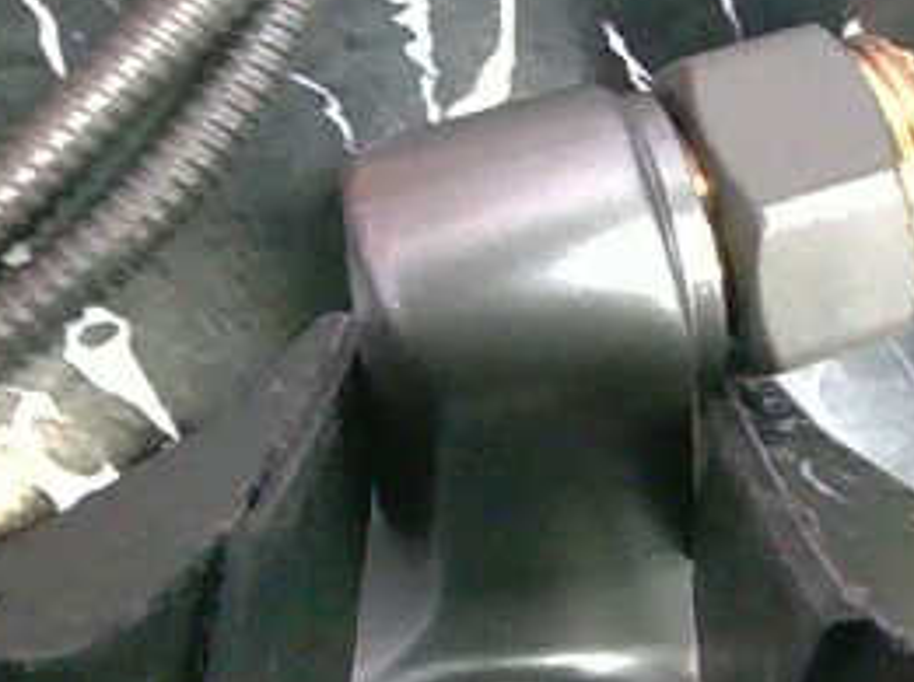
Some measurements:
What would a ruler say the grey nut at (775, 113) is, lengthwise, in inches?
1.1

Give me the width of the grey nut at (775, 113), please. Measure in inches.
0.6

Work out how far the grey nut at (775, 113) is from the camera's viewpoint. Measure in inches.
4.4

